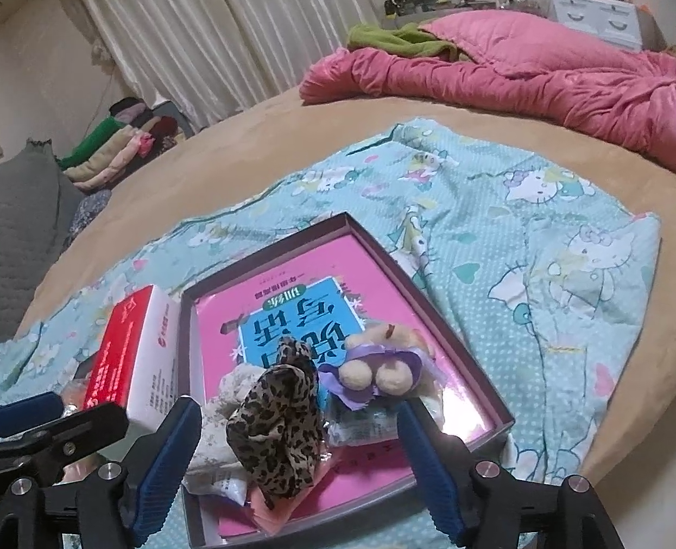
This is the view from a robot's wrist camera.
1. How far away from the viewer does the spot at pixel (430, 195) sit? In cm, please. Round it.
41
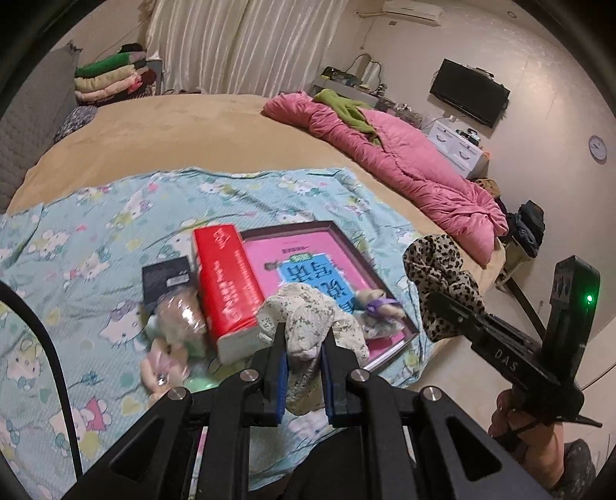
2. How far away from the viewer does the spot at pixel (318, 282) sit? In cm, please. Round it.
42
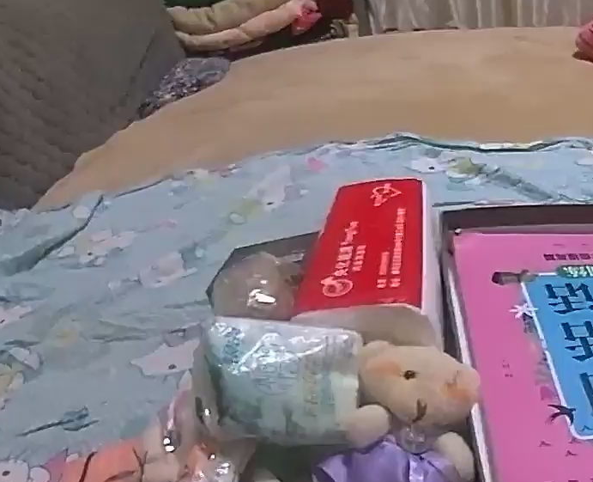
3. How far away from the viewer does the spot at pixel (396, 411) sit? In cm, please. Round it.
23
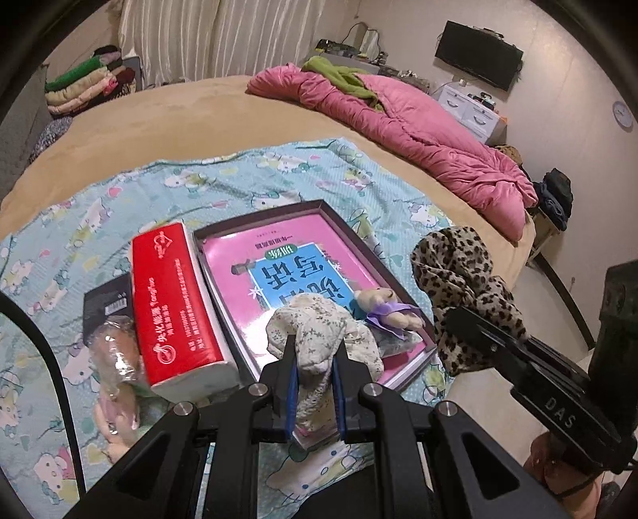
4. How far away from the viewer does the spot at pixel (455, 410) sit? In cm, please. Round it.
6
